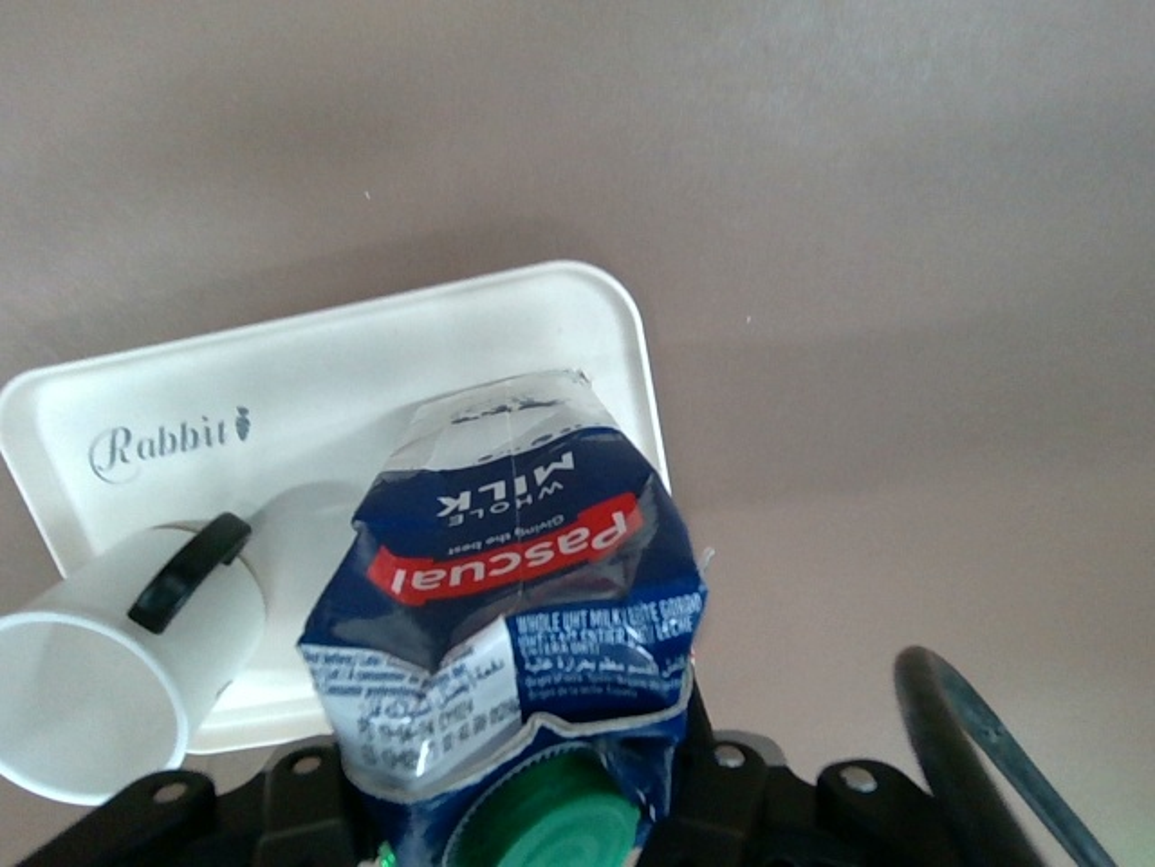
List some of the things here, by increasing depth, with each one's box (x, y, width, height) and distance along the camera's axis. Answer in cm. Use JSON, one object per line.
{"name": "white mug", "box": [0, 513, 265, 293], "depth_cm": 29.8}
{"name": "white tray", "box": [0, 262, 668, 491], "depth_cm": 32.5}

